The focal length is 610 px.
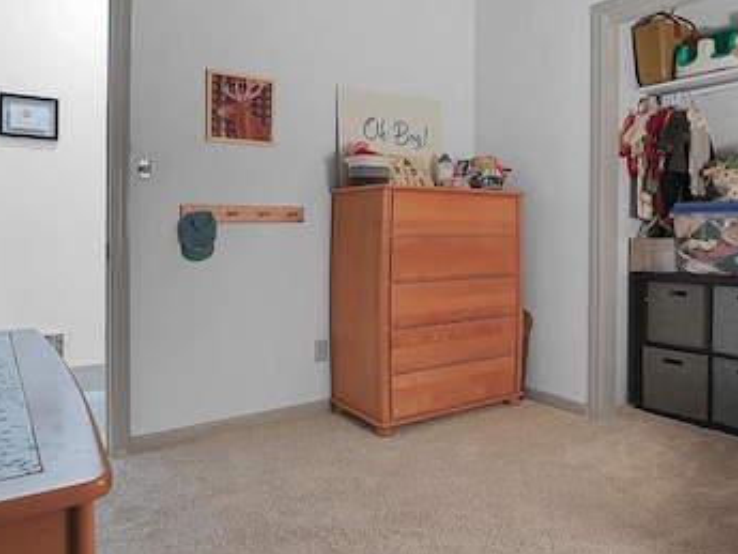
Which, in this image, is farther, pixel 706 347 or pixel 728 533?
pixel 706 347

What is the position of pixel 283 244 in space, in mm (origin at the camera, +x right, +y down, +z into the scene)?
(-401, -164, 2916)

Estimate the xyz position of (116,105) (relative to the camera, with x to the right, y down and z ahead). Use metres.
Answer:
(-1.01, -0.70, 2.45)

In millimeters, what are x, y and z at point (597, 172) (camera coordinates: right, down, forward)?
(1117, -515, 2852)

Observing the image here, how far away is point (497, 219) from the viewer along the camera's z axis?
2981 mm

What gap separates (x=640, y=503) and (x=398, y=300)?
1206mm

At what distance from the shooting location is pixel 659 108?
3.10 meters

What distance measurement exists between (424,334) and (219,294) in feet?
3.10

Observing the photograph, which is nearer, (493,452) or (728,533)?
(728,533)

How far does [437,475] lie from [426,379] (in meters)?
0.58

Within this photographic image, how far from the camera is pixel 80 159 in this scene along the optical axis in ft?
11.7

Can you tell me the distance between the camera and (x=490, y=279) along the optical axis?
2.98 m

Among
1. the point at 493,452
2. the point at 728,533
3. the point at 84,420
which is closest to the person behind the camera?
the point at 84,420

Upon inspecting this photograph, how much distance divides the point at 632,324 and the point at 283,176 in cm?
195

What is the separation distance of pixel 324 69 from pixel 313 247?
88cm

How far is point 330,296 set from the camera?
10.0 ft

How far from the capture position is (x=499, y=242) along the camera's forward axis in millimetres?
2993

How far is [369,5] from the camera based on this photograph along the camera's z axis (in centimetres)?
307

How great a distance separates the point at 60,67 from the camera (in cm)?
347

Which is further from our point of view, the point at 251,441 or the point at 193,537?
the point at 251,441

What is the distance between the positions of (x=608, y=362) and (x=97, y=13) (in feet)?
11.3

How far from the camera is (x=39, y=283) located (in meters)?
3.50

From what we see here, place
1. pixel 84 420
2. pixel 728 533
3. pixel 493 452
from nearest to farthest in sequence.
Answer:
pixel 84 420 → pixel 728 533 → pixel 493 452
